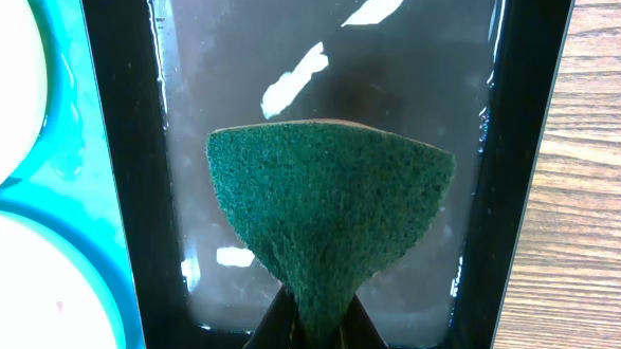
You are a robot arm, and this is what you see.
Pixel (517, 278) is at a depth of 20.1 centimeters.
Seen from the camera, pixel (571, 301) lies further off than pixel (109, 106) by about 4.5 centimeters.
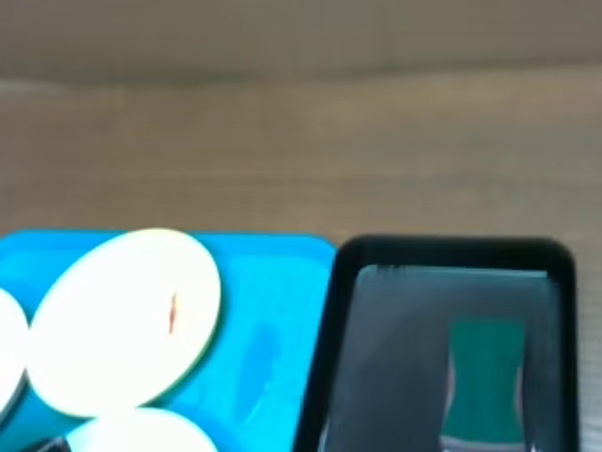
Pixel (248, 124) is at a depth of 66.7 centimeters.
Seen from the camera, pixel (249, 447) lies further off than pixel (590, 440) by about 6.7 centimeters.
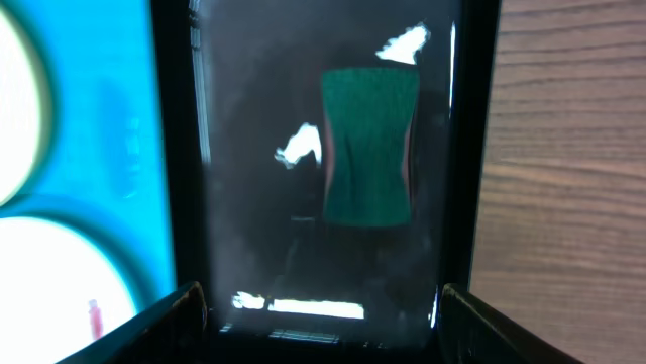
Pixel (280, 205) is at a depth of 23.4 centimeters.
